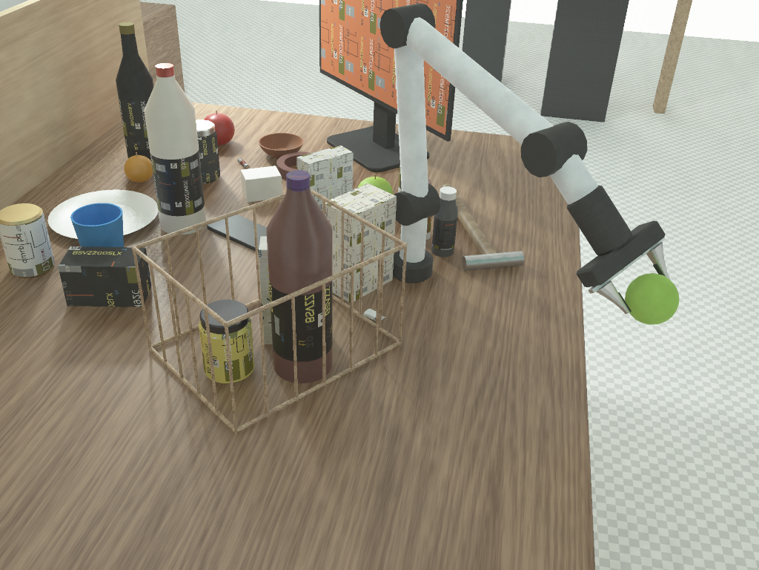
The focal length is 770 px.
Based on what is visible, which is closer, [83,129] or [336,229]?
[336,229]

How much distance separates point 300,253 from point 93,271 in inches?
16.54

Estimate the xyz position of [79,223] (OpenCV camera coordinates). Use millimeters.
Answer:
(-512, -104, 1316)

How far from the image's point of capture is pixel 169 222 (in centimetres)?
145.9

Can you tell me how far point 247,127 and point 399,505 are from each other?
4.071 ft

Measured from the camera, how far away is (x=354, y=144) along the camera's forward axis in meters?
1.836

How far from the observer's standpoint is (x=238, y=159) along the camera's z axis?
174.5cm

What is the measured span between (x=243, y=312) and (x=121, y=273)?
0.271 m

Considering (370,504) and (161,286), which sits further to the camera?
(161,286)

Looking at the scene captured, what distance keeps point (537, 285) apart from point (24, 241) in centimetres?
88.0

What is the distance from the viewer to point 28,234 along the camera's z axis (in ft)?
4.218

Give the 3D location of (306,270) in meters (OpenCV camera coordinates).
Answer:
(-0.096, -0.019, 1.018)

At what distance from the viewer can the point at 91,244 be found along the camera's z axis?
1287 millimetres

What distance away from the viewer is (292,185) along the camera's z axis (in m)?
0.981

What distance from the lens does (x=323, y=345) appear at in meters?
1.078

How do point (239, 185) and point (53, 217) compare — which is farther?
point (239, 185)

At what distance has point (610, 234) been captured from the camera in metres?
0.973
